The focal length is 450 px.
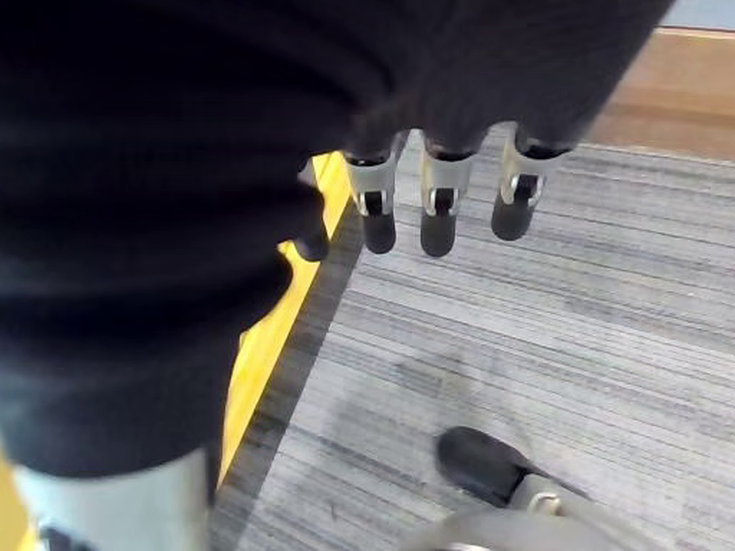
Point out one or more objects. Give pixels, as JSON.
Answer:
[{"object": "floor", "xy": [619, 340]}]

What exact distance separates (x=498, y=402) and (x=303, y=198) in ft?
1.638

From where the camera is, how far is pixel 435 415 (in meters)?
0.531

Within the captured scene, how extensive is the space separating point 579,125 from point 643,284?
1.620 ft

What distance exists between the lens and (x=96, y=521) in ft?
0.193

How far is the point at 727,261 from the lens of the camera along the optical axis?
50.6 centimetres

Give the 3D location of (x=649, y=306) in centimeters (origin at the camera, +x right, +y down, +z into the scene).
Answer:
(31.7, 3.4, 51.0)

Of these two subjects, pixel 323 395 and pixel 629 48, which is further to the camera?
pixel 323 395

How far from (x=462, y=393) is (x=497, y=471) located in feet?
0.294

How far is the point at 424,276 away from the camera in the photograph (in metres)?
0.592

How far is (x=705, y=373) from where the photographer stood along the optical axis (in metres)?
0.476

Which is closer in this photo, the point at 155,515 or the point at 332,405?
the point at 155,515

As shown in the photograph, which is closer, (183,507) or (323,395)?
(183,507)

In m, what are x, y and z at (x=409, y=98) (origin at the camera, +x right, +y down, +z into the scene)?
(0.008, -0.034, 0.087)

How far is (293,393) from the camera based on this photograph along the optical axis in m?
0.587

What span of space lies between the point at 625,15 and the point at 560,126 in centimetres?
3.4

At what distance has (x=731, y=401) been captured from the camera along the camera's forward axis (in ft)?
1.515

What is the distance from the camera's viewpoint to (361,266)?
62.1 cm
